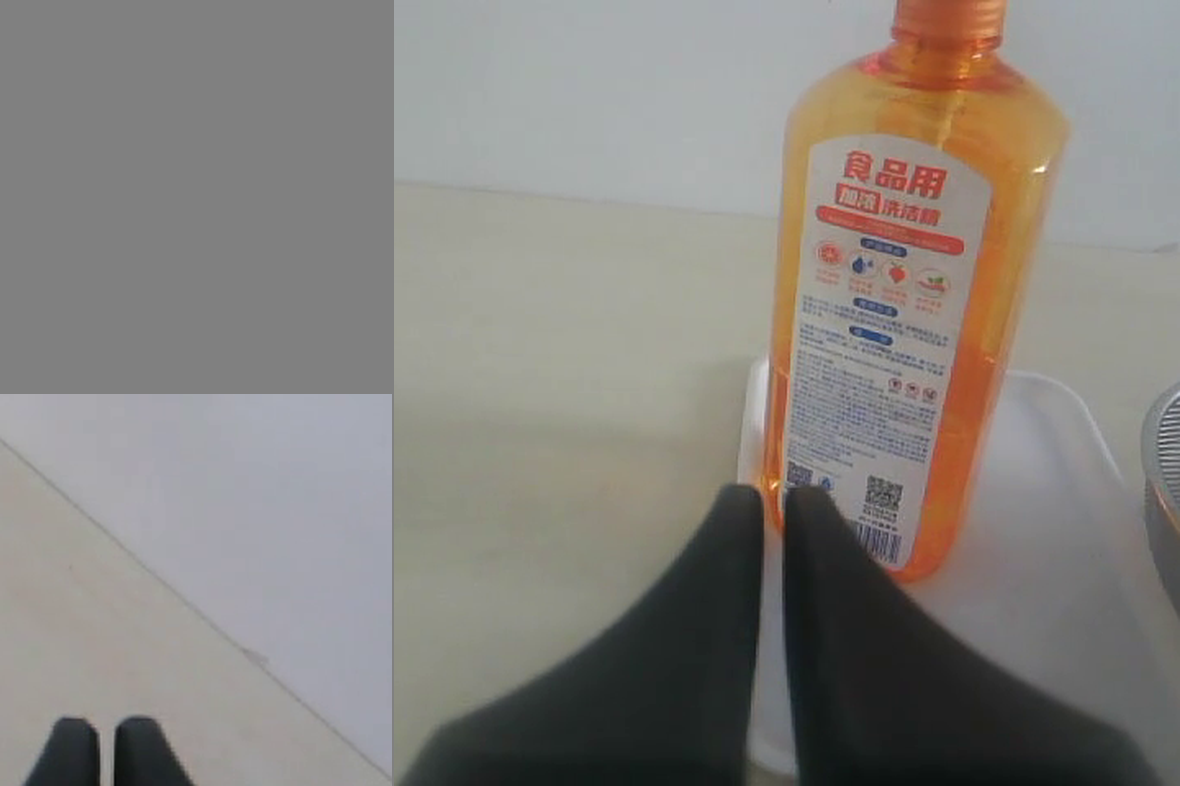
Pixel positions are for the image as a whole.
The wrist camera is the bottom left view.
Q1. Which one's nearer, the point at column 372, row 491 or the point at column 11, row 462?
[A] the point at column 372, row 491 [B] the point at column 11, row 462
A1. A

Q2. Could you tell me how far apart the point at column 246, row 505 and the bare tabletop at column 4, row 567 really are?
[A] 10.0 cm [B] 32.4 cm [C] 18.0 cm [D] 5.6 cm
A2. C

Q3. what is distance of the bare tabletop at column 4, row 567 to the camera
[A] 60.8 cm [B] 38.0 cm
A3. A

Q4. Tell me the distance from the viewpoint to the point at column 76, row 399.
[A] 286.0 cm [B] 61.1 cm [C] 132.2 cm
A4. B

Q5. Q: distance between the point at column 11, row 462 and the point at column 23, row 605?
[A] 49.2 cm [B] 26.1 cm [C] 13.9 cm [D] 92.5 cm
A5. C

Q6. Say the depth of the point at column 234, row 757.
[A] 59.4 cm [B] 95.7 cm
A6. A

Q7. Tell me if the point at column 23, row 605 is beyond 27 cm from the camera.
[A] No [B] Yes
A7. B

